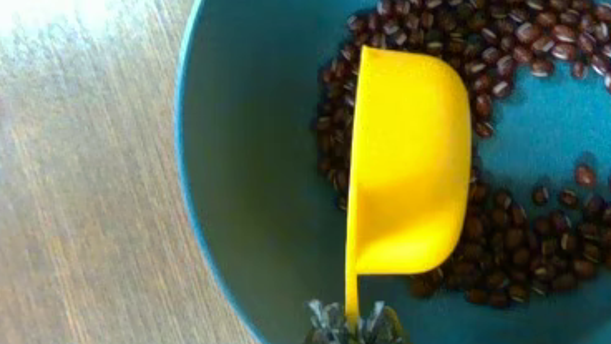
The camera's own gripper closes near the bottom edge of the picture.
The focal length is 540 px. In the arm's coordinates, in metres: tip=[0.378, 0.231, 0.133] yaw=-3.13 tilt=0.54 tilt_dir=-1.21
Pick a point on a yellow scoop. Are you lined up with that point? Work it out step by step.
Yellow scoop: pixel (409, 176)
Where the gripper would land: (433, 241)
Gap right in the image ≈ 0.002 m
Gap up in the image ≈ 0.027 m
Image right, in the arm's axes = (cos(yaw), sin(yaw)) = (cos(-3.13), sin(-3.13)) = (-1.000, -0.012)
Image up, in the arm's axes = (-sin(yaw), cos(yaw)) = (0.012, -1.000)
Move = gap right × image right + gap up × image up = 0.002 × (-1.000, -0.012) + 0.027 × (0.012, -1.000) = (-0.002, -0.027) m
Target = tip + move = (0.378, 0.231) + (-0.002, -0.027) = (0.376, 0.204) m
Distance to move = √((-0.002)² + (-0.027)²) = 0.027 m
Lined up (within 0.02 m)? 0.027 ≥ 0.02, so no
